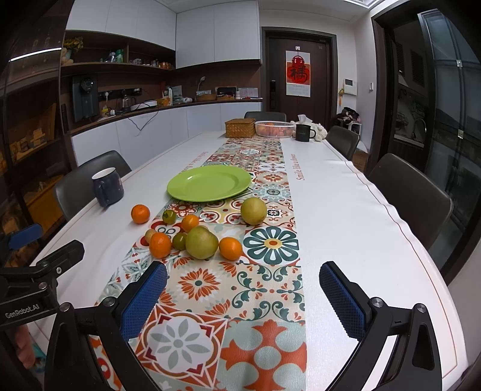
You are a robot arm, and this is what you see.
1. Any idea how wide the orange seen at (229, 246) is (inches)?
I'd put it at 1.4 inches.
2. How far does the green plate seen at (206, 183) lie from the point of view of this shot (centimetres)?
Close to 48.5 centimetres.
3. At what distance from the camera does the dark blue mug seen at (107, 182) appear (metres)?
0.389 metres.
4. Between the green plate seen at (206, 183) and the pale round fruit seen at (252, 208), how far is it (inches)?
Around 8.4 inches, point to point.
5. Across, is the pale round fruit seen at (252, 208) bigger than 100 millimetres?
No.
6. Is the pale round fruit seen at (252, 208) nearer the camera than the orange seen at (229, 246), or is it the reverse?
The orange is closer.
